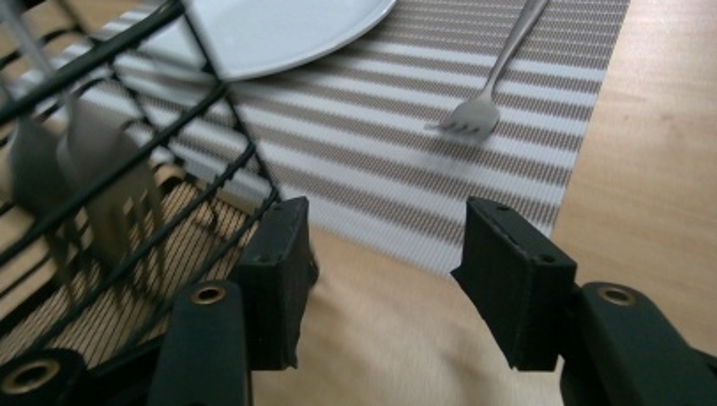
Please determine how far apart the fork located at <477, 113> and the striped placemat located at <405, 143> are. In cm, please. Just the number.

4.2

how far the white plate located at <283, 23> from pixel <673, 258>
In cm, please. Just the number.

29.4

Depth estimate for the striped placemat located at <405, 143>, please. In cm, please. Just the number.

19.8

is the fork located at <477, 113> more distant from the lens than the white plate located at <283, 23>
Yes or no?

no

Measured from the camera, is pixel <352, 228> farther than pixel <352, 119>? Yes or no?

no

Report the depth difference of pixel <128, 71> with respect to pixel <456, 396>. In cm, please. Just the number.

18.7

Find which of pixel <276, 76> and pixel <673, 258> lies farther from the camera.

pixel <276, 76>

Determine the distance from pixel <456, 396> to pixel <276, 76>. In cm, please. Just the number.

22.3

